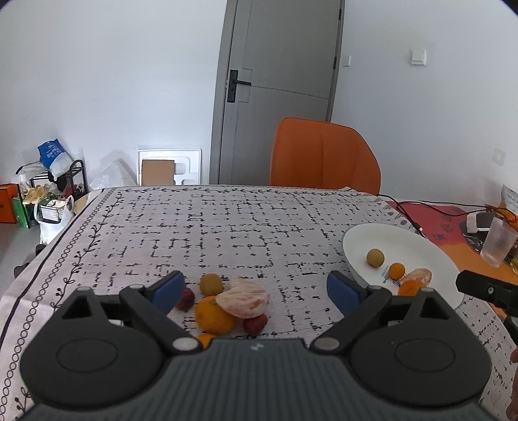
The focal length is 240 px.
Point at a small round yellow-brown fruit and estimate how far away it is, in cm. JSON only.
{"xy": [211, 284], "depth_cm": 24.4}
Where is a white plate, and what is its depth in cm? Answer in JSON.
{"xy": [401, 246], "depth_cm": 35.1}
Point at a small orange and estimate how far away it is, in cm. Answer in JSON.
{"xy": [396, 271], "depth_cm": 28.9}
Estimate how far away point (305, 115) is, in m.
1.666
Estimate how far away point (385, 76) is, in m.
1.061
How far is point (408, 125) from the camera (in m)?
0.971
